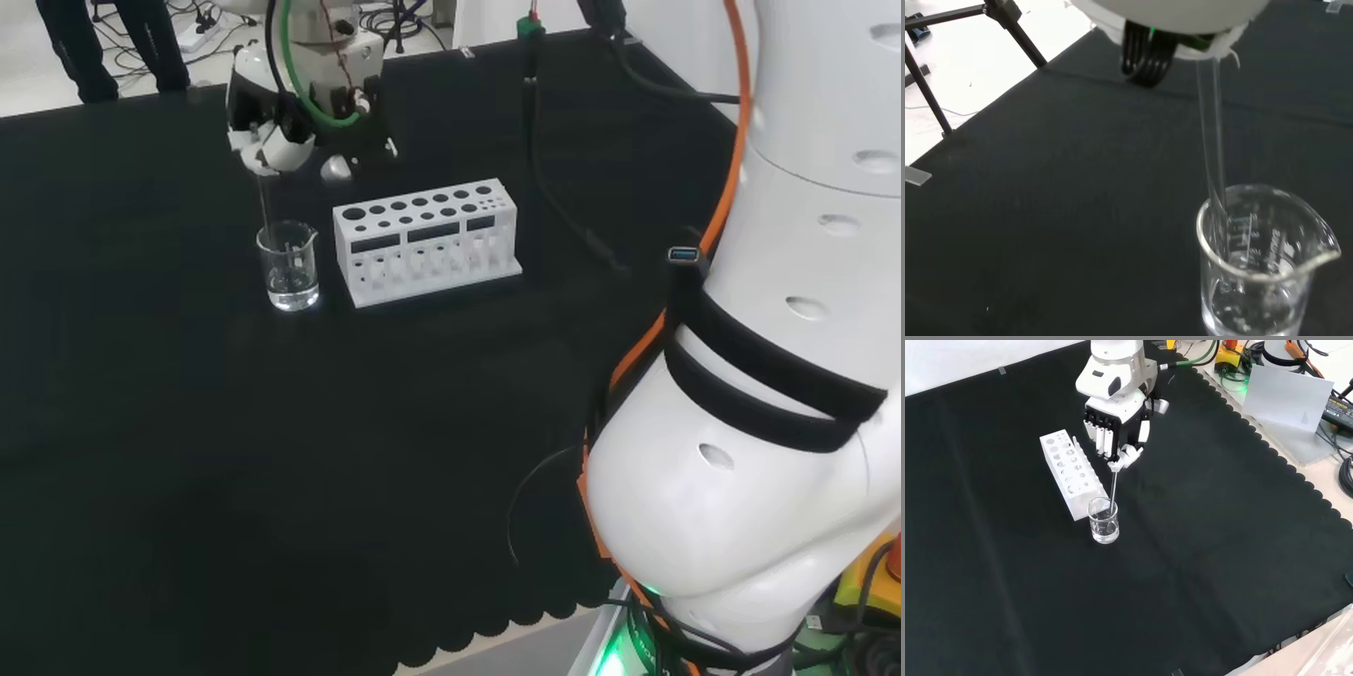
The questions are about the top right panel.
**Which is farther out, the surface at column 1069, row 267 or the surface at column 913, row 83?**
surface at column 913, row 83

**Which is closer: the surface at column 1174, row 291, the surface at column 1228, row 70?**
surface at column 1174, row 291

**What distance separates the surface at column 1152, row 246 from the camera? Report lengths in meters. Just the number.**
0.356

**Between the surface at column 1047, row 28 and the surface at column 1042, row 61, which is nearer the lens?**
surface at column 1042, row 61

